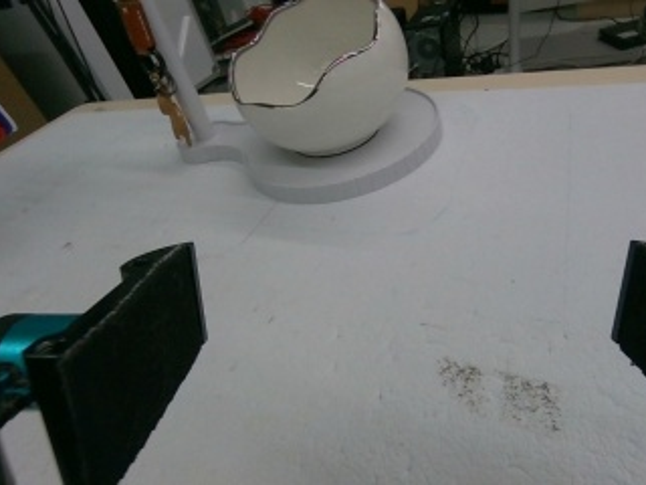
Report the depth value at the spot at (552, 255). [cm] 22.5
Report the depth value at the spot at (584, 118). [cm] 31.2
Report the depth value at the spot at (644, 279). [cm] 7.8
Report the depth value at the spot at (208, 219). [cm] 34.5
Report the depth value at the spot at (338, 318). [cm] 23.6
